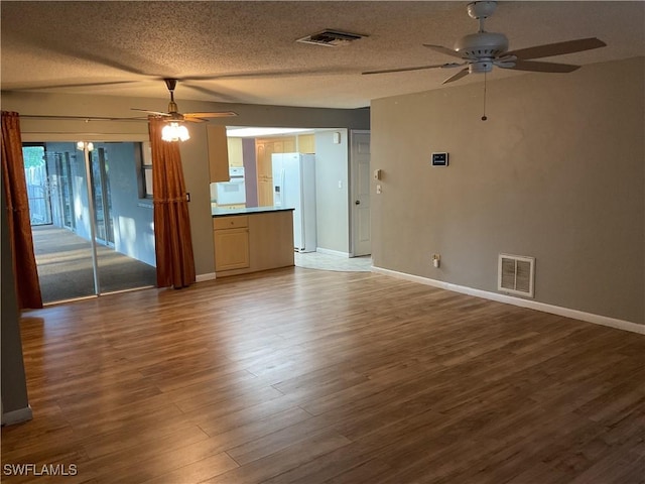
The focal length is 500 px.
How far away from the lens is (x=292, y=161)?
859 centimetres

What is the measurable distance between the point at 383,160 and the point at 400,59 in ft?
8.95

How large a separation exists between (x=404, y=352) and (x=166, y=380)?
6.09ft

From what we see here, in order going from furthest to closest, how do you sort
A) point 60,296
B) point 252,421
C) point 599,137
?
1. point 60,296
2. point 599,137
3. point 252,421

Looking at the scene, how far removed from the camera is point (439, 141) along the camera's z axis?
5945 mm

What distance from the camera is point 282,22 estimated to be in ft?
9.68

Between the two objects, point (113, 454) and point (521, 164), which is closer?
point (113, 454)

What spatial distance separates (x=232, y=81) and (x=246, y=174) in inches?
232

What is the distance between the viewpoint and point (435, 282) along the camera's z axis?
20.4ft

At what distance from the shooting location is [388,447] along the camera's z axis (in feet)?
8.98

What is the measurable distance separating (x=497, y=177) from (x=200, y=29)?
3553 mm

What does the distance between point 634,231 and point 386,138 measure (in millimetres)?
3233

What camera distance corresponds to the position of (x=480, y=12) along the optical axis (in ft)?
8.86

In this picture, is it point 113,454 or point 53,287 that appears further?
point 53,287

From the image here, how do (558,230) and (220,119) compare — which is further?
(220,119)

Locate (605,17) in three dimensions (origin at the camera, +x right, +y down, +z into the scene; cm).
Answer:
(169, -134, 298)

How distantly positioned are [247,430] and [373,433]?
2.42 feet

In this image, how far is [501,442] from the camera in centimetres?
276

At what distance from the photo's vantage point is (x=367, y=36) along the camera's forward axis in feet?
10.9

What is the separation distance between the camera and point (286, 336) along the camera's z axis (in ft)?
14.8

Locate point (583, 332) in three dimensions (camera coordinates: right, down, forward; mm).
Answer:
(2323, 804, 4461)

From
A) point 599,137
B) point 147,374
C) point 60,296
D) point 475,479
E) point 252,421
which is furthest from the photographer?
point 60,296

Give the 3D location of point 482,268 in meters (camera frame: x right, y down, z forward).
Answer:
(1.80, 0.30, 5.65)
